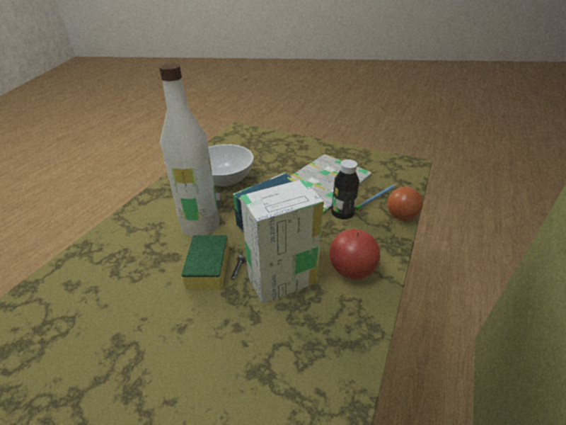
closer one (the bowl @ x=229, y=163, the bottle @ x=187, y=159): the bottle
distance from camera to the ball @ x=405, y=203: 66.3 centimeters
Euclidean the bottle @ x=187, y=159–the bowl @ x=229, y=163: 29.3 centimeters
